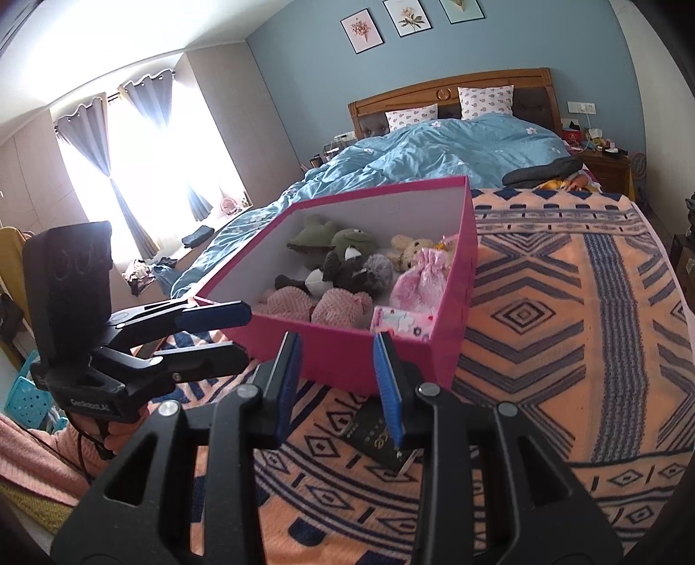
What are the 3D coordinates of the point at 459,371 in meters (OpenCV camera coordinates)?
(0.112, 0.091, 0.215)

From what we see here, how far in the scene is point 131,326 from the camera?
0.151 meters

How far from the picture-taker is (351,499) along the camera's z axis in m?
0.154

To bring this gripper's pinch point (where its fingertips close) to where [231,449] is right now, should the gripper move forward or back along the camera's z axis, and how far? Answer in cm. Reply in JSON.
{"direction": "back", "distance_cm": 7.6}

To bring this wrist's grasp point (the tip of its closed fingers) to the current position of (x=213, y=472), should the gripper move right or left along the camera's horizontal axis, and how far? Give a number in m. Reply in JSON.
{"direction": "left", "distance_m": 0.031}

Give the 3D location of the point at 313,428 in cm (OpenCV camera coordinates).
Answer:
(-2.3, 14.9, 22.3)

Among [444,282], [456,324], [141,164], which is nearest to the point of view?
[456,324]

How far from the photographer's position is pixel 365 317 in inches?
11.39

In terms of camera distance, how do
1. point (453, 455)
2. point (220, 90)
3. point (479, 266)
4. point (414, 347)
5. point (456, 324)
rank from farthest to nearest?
point (220, 90) > point (479, 266) > point (456, 324) > point (414, 347) > point (453, 455)

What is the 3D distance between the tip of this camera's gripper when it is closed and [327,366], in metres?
0.100

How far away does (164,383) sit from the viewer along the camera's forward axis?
0.106m

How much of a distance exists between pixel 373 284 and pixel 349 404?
5.32 inches

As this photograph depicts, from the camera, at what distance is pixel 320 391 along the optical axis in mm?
257

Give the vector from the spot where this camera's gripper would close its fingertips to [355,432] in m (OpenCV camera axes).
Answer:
(0.014, 0.094, 0.060)

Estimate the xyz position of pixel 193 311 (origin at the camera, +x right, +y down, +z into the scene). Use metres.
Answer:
(-0.104, 0.028, 0.173)

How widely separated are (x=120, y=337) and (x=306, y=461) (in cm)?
18.7

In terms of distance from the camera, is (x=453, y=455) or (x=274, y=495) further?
(x=274, y=495)

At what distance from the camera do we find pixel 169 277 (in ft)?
6.290

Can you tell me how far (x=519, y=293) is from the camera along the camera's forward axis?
0.247 meters

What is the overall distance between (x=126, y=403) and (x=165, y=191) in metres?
2.706

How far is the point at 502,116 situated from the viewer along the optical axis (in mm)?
1184

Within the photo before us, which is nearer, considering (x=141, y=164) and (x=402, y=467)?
(x=402, y=467)

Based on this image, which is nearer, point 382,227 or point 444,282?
point 444,282

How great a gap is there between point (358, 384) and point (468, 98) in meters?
1.982

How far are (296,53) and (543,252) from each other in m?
2.943

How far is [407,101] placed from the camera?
71.20 inches

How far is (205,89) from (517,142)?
268.2cm
